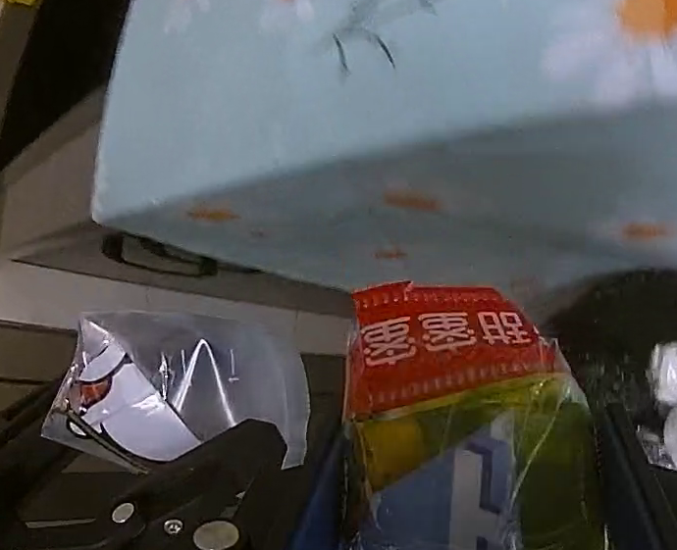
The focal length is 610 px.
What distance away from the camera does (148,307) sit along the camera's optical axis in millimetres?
881

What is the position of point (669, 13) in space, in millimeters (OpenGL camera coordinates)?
(71, 60, -110)

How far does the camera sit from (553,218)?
0.225 metres

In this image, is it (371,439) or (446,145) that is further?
(446,145)

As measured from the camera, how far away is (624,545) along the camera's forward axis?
0.271 feet

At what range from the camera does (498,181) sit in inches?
7.40

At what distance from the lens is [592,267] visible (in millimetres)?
415

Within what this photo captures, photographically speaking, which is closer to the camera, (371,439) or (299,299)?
(371,439)

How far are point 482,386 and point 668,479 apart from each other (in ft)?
0.121

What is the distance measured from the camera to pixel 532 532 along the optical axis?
0.303 ft

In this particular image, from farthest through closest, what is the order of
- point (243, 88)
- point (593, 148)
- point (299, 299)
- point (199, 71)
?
point (299, 299), point (199, 71), point (243, 88), point (593, 148)

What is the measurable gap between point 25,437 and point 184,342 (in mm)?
82

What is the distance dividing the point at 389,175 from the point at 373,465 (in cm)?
11.3

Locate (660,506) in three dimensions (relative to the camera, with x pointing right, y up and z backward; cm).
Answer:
(4.6, -3.5, -7.6)

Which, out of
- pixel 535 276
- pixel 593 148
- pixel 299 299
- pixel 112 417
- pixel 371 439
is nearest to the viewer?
pixel 371 439

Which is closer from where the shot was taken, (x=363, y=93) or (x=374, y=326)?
(x=374, y=326)

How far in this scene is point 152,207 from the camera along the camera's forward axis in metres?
0.273

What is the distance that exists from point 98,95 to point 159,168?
0.440 feet

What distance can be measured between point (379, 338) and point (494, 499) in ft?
0.125

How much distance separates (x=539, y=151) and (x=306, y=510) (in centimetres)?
11.3

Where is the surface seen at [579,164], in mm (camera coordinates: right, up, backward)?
(67, 32, -159)

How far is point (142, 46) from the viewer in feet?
1.037

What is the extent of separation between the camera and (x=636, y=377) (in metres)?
0.489
